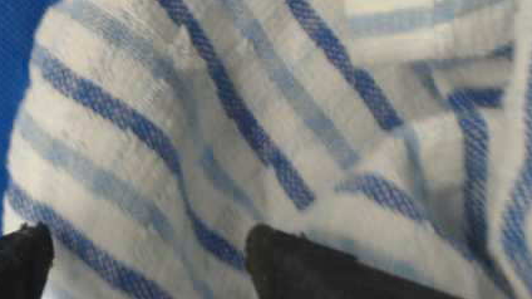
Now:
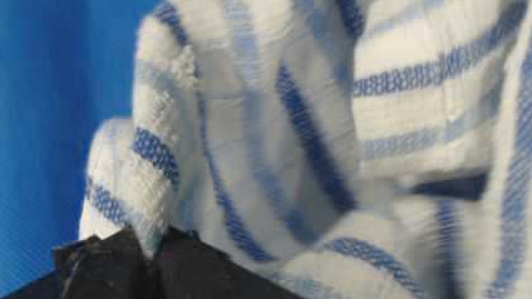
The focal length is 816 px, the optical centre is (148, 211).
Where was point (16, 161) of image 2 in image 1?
out of view
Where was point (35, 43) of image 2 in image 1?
out of view
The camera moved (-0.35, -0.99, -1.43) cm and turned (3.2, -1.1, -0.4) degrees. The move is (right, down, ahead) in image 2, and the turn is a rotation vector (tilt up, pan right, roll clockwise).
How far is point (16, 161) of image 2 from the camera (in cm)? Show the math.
Match in image 1: out of view, so can't triangulate
Depth by eye ≈ 21.3 cm
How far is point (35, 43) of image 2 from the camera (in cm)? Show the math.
Match in image 1: out of view, so can't triangulate
Depth by eye ≈ 21.3 cm
